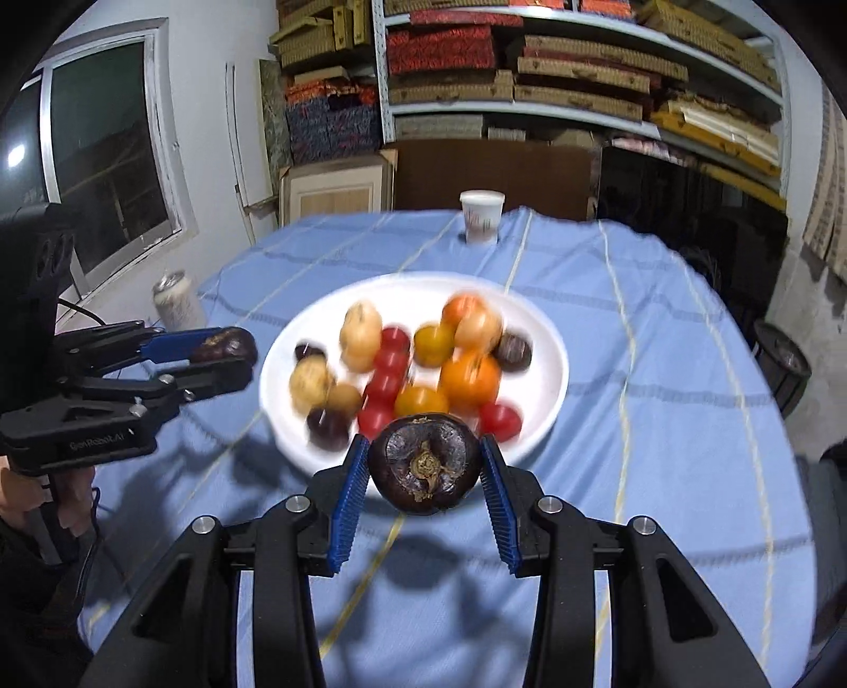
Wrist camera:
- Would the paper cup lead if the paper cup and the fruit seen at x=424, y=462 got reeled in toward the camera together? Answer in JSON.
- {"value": "no"}
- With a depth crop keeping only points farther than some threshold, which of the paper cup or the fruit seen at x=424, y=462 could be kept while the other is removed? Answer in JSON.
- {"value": "the paper cup"}
